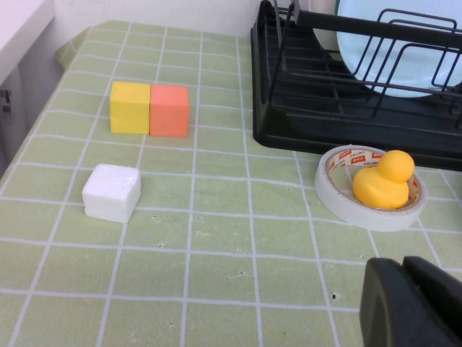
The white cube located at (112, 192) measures 4.5 cm across.
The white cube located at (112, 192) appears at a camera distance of 33.3 cm.
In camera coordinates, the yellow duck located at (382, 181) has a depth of 38.8 cm.
